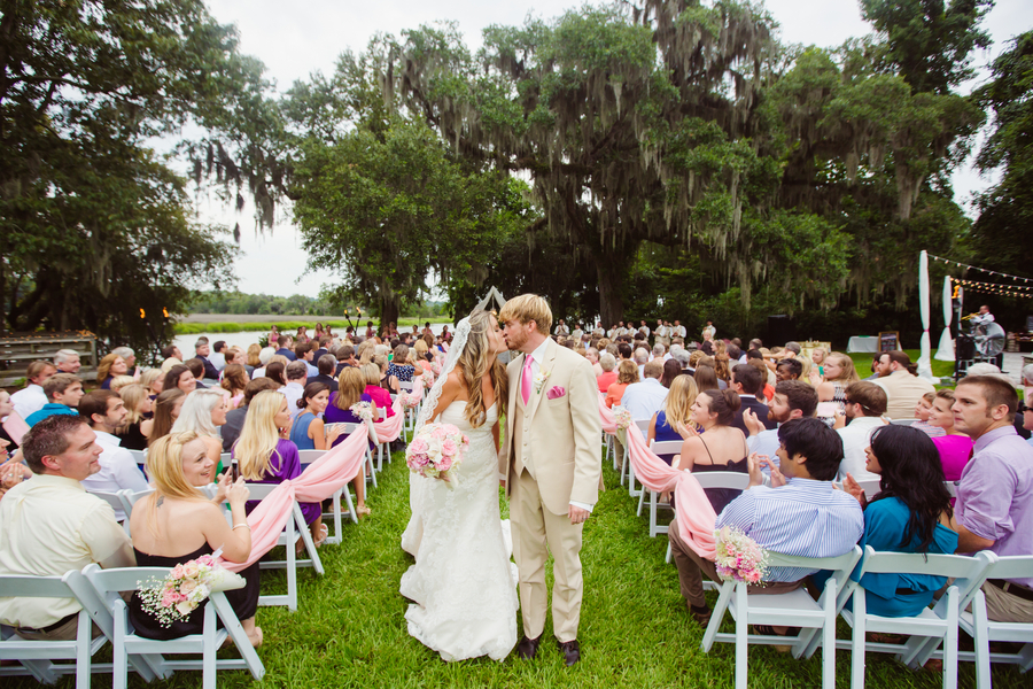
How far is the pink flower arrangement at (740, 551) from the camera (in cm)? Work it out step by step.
Endpoints: (738, 530), (739, 581)
True span ≈ 22.2 cm
Span in the image = sqrt((739 - 738)^2 + (581 - 530)^2) = 51 px
Focal length ≈ 510 px
Distance = focal length * true span / span in the image = 510 * 22.2 / 51 = 222.0 cm
